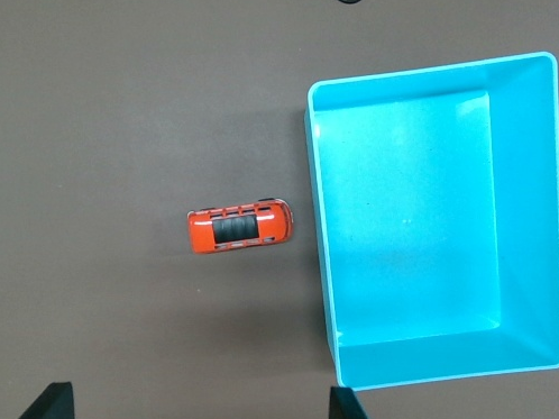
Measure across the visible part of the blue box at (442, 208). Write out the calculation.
True size ≈ 32.3 cm
Edge pixels: (428, 69), (460, 376)
Apparent size = sqrt((460 - 428)^2 + (376 - 69)^2) = 309 px
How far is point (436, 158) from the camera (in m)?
0.524
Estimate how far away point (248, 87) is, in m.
0.520
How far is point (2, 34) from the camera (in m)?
0.519
